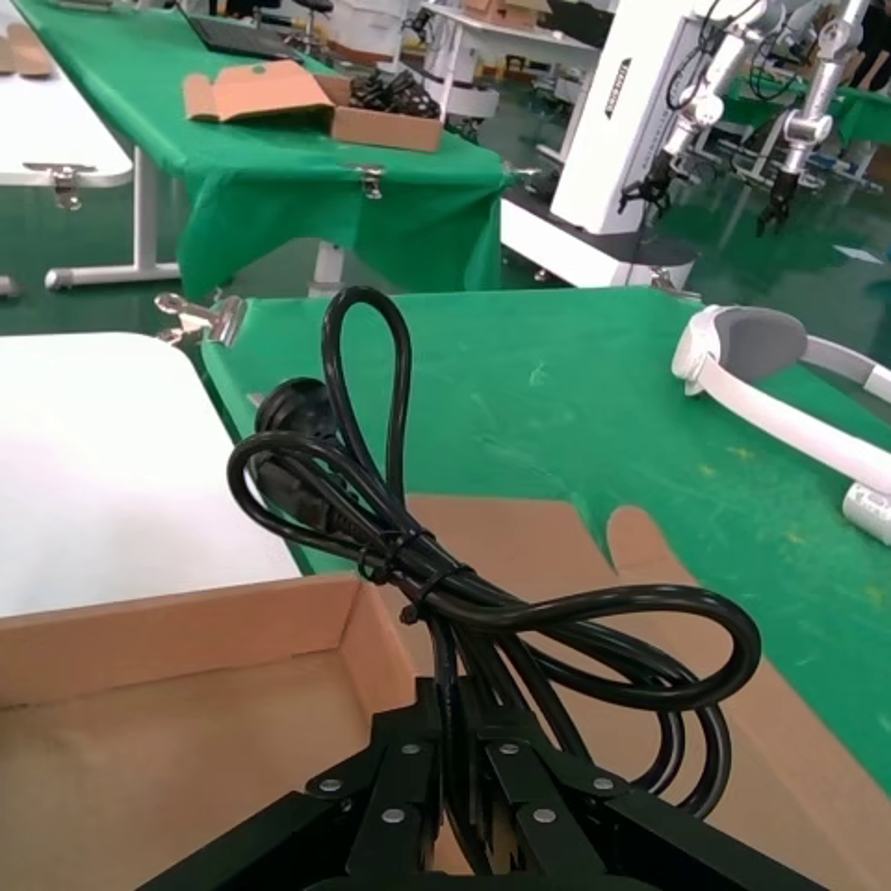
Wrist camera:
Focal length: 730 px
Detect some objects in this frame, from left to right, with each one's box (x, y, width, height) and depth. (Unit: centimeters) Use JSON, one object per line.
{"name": "metal clamp", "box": [24, 163, 71, 49], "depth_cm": 79.3}
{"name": "metal clamp", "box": [154, 293, 93, 54], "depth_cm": 56.5}
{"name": "black laptop", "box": [176, 2, 125, 59], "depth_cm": 156.9}
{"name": "cardboard box", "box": [182, 59, 260, 93], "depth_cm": 115.4}
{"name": "metal clamp", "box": [349, 163, 35, 37], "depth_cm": 105.8}

